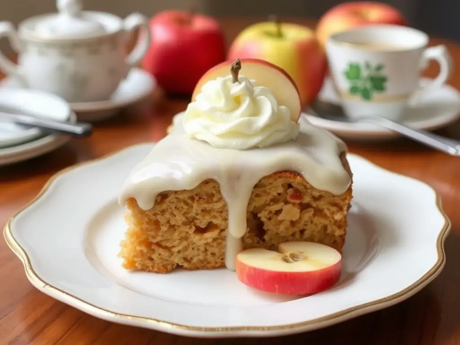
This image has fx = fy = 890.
- How long is it, the whipped cream swirl?
(A) 3.1 cm
(B) 6.3 cm
- (B) 6.3 cm
- gripper aperture needed for the white teacup located at (382, 68)?
(A) 12.6 cm
(B) 8.9 cm
(C) 17.6 cm
(D) 6.3 cm
- (B) 8.9 cm
- how far away is the white scalloped plate located at (216, 298) from the cream colored frosting located at (234, 172)
(A) 6.7 cm
(B) 4.4 cm
- (A) 6.7 cm
